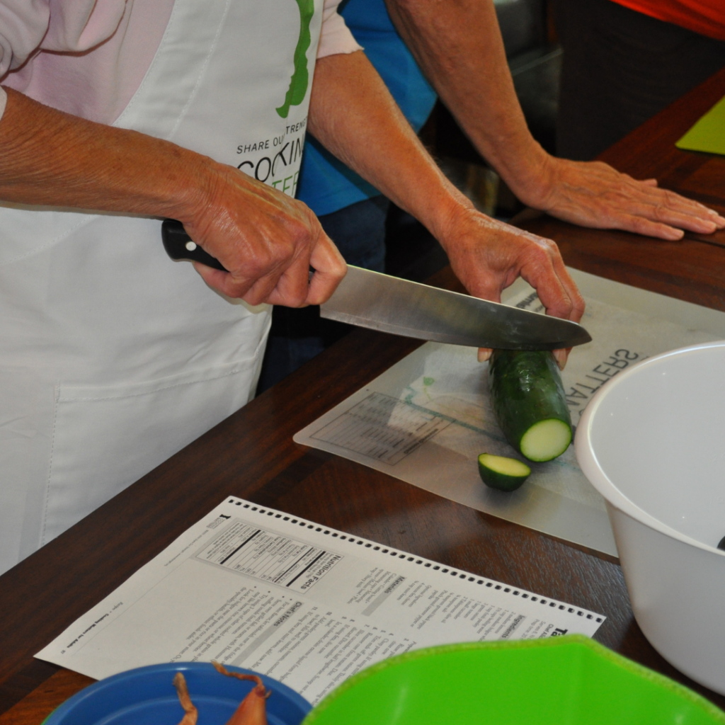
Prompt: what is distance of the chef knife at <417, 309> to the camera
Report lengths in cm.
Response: About 94.0 cm.

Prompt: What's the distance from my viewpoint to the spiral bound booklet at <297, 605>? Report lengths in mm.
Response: About 771 mm.

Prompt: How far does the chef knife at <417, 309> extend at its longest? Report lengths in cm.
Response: About 31.7 cm.

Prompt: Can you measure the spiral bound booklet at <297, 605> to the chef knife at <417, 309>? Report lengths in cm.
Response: About 26.2 cm.

